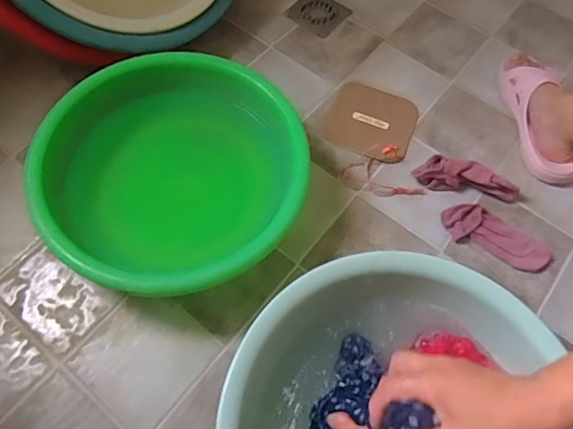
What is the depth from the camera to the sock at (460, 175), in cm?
79.2
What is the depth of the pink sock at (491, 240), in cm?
74.9
